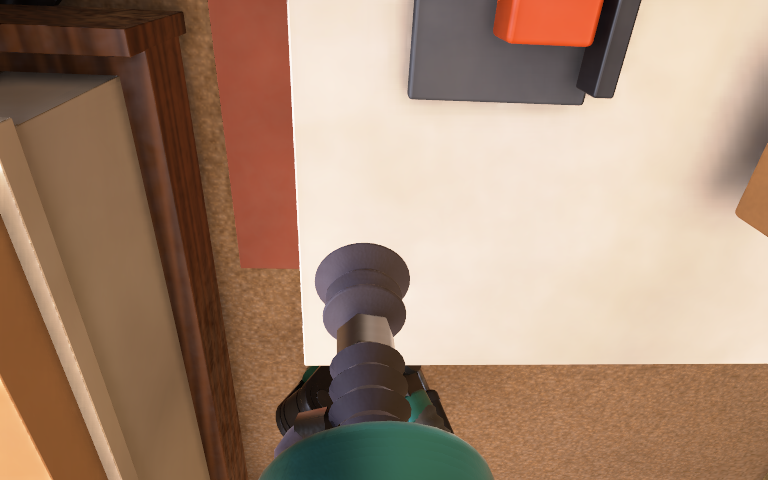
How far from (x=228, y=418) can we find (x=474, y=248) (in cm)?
116.6

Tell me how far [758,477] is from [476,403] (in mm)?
1294

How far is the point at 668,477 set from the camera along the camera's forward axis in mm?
1854

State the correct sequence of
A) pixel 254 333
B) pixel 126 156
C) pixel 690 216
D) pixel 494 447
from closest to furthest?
pixel 690 216
pixel 126 156
pixel 254 333
pixel 494 447

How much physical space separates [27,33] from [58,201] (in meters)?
0.28

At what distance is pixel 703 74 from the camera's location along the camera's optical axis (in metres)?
0.36

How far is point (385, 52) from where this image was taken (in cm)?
33.8

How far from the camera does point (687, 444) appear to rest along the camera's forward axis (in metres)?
1.75

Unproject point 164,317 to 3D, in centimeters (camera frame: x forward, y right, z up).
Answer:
(99.3, -46.1, -16.3)

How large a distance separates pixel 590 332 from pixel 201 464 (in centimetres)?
115.9

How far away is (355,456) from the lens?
0.06m

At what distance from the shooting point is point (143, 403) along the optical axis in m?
0.90

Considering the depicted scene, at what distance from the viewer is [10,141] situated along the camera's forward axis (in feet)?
1.67

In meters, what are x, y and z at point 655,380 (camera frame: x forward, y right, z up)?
(1.564, 0.898, -0.465)

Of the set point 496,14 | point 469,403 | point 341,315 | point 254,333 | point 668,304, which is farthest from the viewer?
point 469,403

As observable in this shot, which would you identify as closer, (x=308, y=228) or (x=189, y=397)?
(x=308, y=228)

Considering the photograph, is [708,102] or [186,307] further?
[186,307]

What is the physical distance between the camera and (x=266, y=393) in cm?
149.5

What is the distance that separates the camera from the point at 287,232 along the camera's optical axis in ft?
3.93

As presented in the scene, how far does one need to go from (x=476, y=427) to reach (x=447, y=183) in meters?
1.45

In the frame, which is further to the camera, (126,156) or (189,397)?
(189,397)

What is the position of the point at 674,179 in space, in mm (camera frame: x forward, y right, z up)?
(402, 247, 51)

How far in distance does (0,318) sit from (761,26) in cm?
76.2
